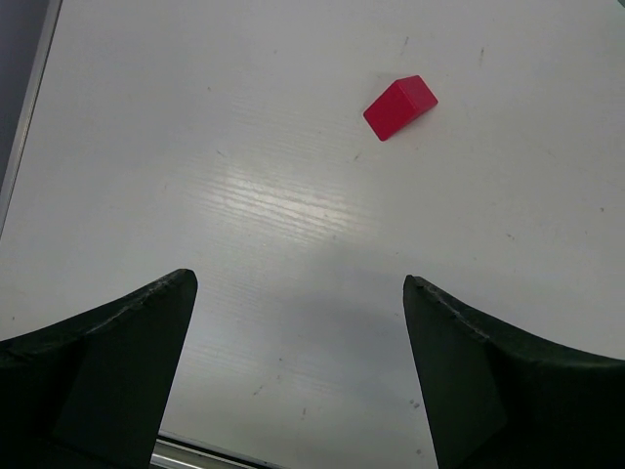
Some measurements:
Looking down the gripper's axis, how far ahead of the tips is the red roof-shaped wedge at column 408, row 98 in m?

about 0.185 metres

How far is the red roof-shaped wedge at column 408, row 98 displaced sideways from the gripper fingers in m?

right: 0.077 metres

